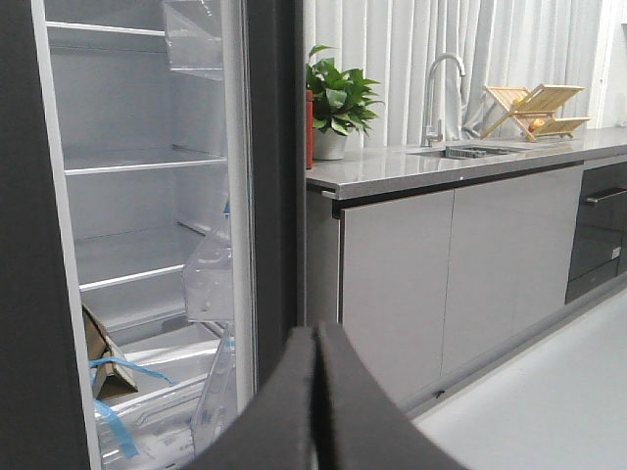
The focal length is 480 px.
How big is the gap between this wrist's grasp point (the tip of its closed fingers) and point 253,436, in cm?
4.8

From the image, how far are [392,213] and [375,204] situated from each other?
8.3 cm

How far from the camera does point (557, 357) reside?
2.077 metres

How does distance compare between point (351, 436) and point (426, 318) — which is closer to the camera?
point (351, 436)

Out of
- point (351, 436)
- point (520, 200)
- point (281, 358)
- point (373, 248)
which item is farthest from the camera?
point (520, 200)

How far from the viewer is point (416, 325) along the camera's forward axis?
1511 millimetres

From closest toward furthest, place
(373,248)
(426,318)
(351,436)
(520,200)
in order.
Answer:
(351,436)
(373,248)
(426,318)
(520,200)

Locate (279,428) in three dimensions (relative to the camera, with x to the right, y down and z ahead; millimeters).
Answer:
(-6, 30, 72)

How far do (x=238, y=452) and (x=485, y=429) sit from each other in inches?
71.27

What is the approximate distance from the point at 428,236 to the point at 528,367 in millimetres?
932

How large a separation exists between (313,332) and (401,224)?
1280 millimetres

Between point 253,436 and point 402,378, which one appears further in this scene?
point 402,378

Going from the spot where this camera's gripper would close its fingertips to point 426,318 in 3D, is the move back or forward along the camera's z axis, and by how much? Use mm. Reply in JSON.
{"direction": "forward", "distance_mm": 1428}

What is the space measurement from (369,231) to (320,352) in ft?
3.926

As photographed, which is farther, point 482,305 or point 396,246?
point 482,305

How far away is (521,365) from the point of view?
79.42 inches

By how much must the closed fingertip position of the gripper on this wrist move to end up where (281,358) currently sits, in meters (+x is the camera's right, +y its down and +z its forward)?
(-0.008, -0.005, -0.021)

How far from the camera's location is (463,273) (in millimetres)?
1655

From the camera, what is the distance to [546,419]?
5.526 ft

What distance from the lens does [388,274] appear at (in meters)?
1.367

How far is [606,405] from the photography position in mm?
1759

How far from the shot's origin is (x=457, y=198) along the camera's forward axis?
154.8 centimetres

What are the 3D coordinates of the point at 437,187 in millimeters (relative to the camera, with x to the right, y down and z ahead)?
(372, -116, 1485)

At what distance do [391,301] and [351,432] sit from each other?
4.453ft

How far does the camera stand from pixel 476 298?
68.49 inches

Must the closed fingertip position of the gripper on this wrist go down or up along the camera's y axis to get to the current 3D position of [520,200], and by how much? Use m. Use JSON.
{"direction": "up", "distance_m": 0.125}

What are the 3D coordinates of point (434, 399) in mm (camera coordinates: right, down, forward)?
(431, 644, 1774)
